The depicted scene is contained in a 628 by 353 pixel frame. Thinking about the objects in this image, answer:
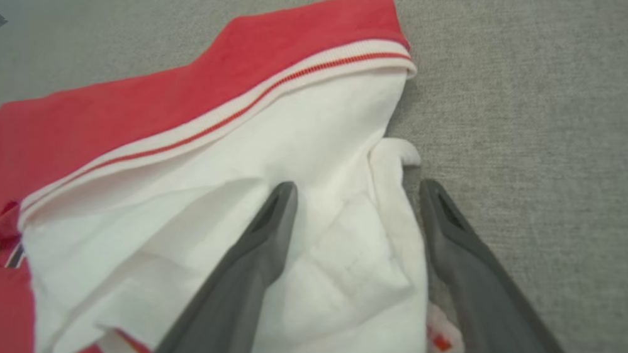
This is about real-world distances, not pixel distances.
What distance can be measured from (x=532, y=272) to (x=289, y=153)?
85mm

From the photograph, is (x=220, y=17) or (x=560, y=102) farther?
(x=220, y=17)

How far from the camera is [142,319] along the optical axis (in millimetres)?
90

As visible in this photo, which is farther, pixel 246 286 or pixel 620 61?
pixel 620 61

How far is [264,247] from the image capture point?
0.269 feet

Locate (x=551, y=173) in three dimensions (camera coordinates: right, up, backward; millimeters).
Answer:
(78, 1, -94)

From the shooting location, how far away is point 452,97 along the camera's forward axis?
118mm

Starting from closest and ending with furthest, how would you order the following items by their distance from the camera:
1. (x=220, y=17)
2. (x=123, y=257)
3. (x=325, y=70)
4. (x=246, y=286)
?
(x=246, y=286)
(x=123, y=257)
(x=325, y=70)
(x=220, y=17)

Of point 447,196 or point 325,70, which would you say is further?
point 325,70

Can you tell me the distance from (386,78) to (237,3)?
0.151 m

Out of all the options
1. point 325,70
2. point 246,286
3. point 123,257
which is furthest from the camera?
point 325,70

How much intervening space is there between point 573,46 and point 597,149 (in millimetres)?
50

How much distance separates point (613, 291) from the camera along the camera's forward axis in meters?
0.076

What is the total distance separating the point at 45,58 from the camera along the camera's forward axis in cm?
27.9

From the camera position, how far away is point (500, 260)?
89 millimetres

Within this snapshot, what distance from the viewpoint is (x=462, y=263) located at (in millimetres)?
72

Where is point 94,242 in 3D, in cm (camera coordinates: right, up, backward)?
(-6.6, -2.0, -10.0)

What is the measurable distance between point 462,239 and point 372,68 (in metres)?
0.068

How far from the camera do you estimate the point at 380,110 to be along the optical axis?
114mm

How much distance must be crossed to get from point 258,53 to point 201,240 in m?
0.088

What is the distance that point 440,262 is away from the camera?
79mm

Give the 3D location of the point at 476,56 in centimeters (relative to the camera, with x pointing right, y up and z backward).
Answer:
(7.0, 5.1, -12.4)

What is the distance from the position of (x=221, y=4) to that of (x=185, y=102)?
0.352 ft
